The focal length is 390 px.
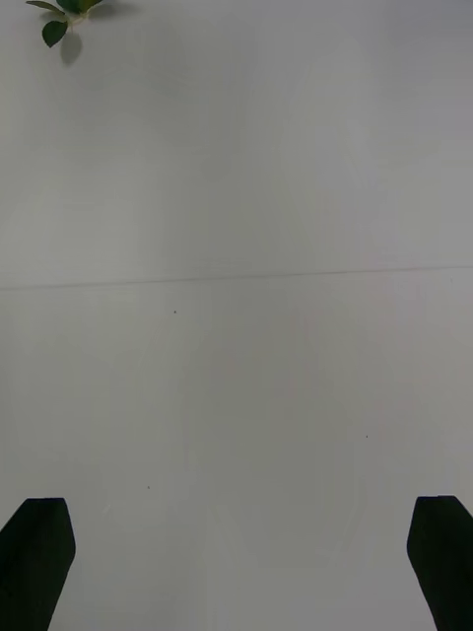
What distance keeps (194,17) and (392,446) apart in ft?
1.591

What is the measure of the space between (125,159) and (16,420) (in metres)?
0.275

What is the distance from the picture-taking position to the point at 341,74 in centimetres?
38.7

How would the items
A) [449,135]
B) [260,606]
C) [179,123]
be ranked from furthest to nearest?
[179,123]
[449,135]
[260,606]

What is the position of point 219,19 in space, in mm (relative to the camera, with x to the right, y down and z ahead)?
(-14, -329, 423)

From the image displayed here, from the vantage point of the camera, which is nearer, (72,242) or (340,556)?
(340,556)

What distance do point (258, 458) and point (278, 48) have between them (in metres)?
0.409

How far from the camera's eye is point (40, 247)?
386mm

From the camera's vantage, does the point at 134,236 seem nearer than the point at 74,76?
Yes

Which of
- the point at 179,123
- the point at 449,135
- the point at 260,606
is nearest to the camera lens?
the point at 260,606

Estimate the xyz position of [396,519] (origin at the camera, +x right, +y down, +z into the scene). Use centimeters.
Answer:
(12.6, 15.4, 29.2)

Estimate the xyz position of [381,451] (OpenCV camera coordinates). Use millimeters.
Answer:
(119, 106, 304)

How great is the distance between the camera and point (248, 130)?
1.265ft

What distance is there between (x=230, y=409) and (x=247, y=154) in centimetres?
24.4

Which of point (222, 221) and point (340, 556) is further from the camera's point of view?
point (222, 221)

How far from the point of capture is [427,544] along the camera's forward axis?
90 millimetres

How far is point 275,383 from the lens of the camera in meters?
0.327

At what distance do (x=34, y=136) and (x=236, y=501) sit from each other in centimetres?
42.3

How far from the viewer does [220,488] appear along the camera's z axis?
12.34 inches

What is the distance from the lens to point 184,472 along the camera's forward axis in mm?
320

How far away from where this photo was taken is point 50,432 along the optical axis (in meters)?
0.343

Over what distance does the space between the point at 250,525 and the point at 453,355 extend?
213 millimetres

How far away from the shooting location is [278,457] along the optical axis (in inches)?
12.33
